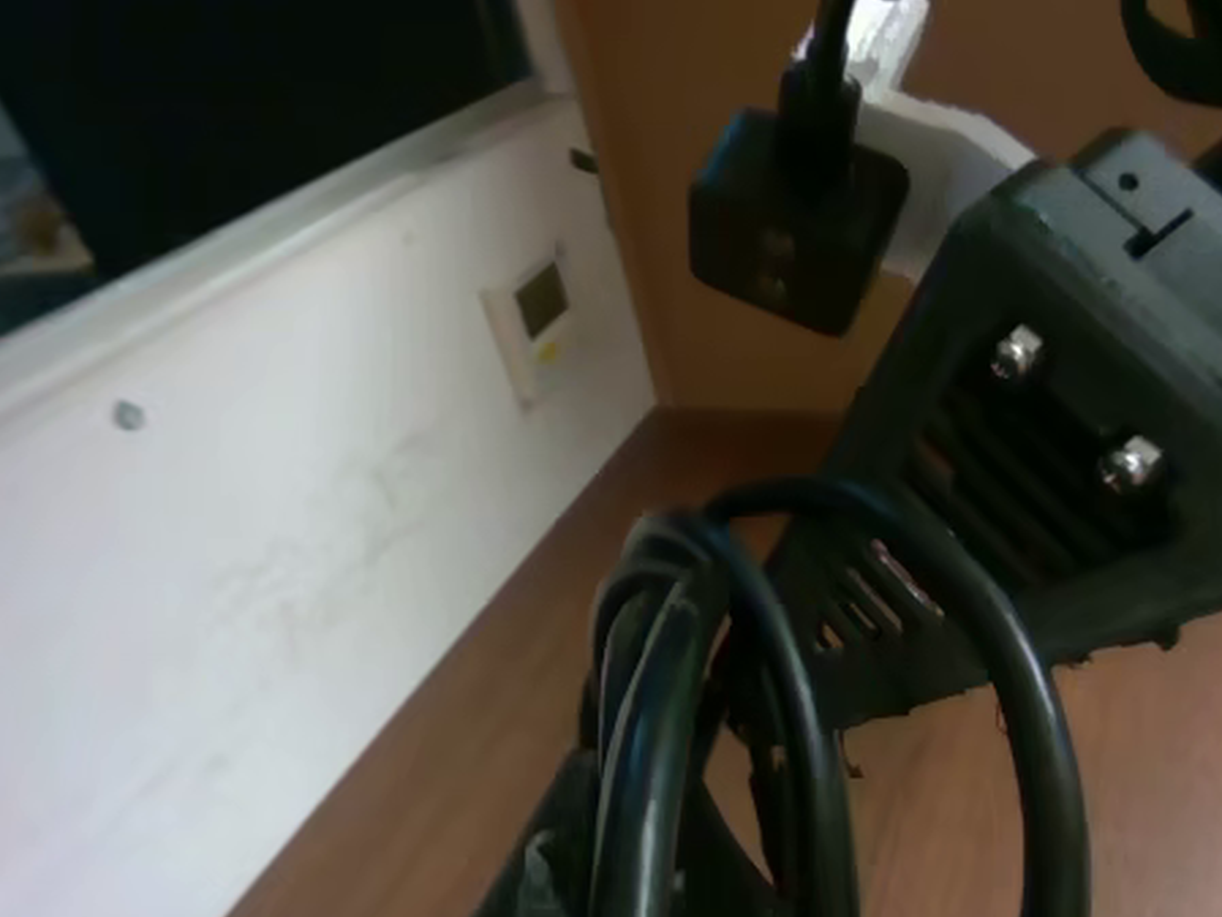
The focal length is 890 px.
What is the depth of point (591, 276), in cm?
95.5
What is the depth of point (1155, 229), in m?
0.13
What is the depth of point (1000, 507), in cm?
12.7
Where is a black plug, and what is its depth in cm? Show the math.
Pixel: (796, 194)
Endpoints: (715, 154), (892, 233)
Size in the image = √((892 − 715)² + (233 − 154)²) = 194 px
True size ≈ 4.0 cm
Depth = focal length × true size ÷ size in the image = 890 × 4.0 ÷ 194 = 18.4 cm
